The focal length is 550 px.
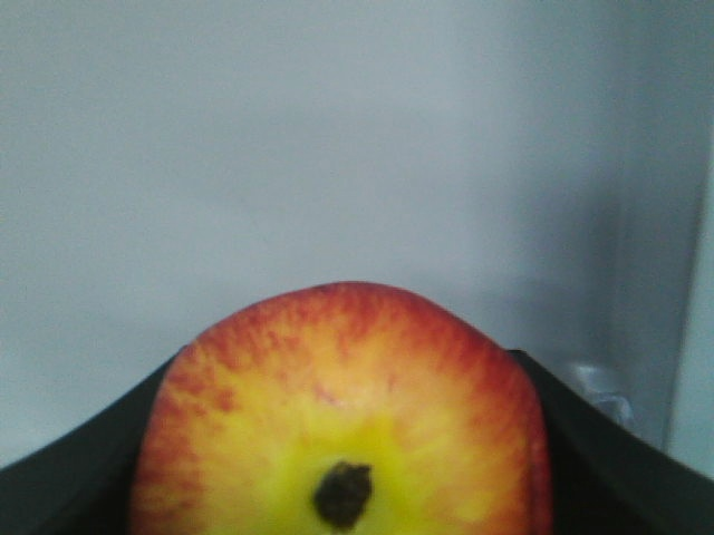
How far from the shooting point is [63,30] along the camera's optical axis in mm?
167

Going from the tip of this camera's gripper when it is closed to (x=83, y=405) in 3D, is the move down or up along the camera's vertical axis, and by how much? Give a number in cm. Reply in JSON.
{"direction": "down", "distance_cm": 3.0}

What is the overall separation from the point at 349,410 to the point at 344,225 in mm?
107

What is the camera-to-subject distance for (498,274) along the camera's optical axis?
178mm

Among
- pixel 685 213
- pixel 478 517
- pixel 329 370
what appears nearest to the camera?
pixel 478 517

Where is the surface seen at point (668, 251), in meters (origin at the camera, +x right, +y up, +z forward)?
(0.084, 0.000, 0.149)

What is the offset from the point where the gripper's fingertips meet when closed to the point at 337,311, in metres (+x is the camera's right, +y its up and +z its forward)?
(-0.003, 0.021, -0.035)

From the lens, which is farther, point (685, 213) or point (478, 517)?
point (685, 213)

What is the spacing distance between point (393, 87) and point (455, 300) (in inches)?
2.84

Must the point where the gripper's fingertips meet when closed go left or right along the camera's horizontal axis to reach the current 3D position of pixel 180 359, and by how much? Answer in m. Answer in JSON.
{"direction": "left", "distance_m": 0.028}

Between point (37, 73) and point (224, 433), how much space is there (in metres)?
0.146

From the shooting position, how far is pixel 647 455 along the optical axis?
0.079m

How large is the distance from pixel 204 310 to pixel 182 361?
11.2cm

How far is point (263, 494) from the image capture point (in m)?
0.065

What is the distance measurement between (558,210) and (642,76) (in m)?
0.042

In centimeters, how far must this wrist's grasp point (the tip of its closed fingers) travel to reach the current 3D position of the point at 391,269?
6.8

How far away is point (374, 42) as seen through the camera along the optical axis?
0.157m

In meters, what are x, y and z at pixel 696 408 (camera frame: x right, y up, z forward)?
(0.087, -0.040, 0.142)

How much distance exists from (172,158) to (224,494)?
0.134m

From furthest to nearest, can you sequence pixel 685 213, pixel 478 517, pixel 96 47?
1. pixel 96 47
2. pixel 685 213
3. pixel 478 517

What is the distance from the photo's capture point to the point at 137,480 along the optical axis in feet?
0.258

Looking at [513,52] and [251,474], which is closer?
[251,474]

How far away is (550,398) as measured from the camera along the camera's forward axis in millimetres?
95

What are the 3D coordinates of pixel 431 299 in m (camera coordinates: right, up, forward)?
(0.025, -0.016, 0.183)

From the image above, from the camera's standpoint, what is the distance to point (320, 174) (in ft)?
0.569

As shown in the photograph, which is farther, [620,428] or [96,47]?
[96,47]

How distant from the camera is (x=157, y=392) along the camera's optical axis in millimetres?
87
